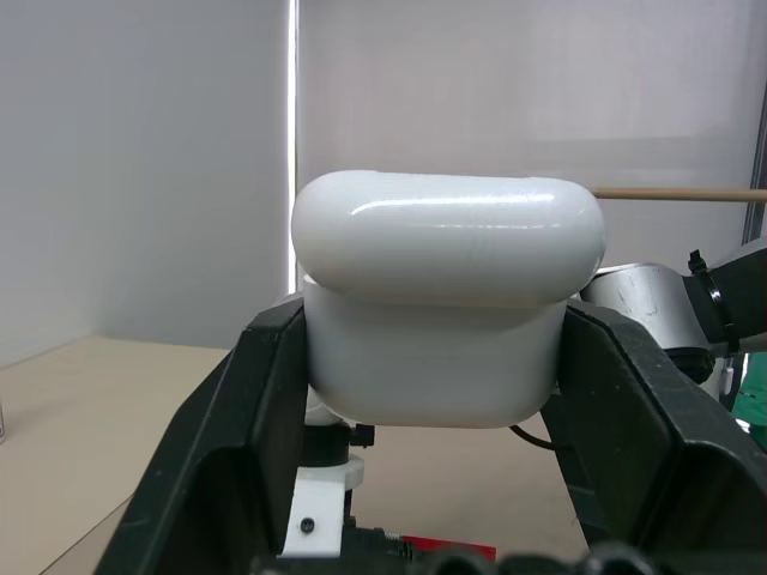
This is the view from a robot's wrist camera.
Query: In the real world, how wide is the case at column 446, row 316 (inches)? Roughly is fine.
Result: 2
